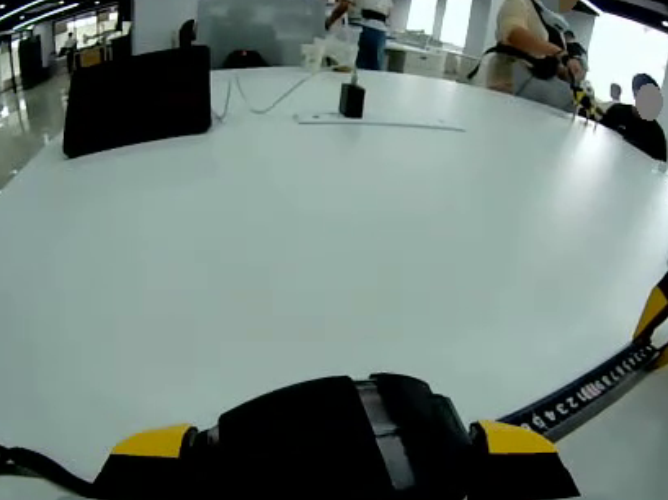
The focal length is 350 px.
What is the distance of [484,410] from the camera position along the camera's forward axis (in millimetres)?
160

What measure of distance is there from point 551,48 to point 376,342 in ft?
5.254

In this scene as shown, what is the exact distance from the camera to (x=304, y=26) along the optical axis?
980mm

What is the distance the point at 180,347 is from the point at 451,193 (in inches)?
11.85

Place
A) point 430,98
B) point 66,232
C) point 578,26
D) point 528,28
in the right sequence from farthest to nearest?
point 578,26, point 528,28, point 430,98, point 66,232

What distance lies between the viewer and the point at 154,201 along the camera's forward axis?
11.60 inches

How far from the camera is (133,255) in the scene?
0.233 meters

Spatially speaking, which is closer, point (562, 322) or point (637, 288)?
point (562, 322)

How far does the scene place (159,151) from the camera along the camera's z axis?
39.0cm

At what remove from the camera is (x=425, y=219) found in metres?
0.305

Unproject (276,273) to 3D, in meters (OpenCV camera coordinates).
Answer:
(-0.039, 0.016, 0.232)

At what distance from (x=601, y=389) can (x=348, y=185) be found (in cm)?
28.5

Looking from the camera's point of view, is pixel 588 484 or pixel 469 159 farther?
pixel 469 159

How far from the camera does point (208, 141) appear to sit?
1.370 feet

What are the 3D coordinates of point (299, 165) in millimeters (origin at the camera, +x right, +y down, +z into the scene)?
(-38, -92, 370)

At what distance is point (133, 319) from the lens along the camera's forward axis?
0.614 feet

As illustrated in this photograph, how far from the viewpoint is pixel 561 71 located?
1.210m

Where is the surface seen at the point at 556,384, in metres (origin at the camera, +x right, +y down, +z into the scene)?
(0.139, 0.083, 0.173)

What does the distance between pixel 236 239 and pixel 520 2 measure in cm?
170.7

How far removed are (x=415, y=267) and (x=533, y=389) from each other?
121mm

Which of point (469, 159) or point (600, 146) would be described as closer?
point (469, 159)

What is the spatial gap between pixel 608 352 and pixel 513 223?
167mm

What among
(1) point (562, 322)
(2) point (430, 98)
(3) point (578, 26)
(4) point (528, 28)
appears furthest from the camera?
(3) point (578, 26)
